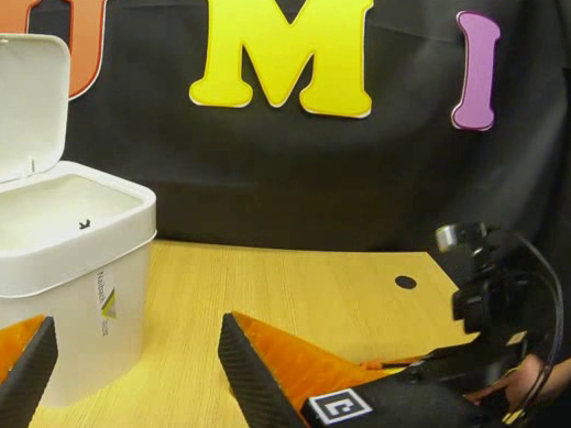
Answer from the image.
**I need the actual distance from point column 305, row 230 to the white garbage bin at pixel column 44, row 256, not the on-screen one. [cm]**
59.1 cm.

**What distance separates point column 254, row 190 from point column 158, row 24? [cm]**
39.8 cm.

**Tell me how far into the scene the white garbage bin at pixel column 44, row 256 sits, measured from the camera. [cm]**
21.3 cm.

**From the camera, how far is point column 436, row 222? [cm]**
81.6 cm.

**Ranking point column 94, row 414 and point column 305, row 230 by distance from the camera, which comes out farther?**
Point column 305, row 230.

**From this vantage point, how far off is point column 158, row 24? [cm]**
51.0 cm.

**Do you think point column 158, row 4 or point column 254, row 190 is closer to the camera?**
Point column 158, row 4.

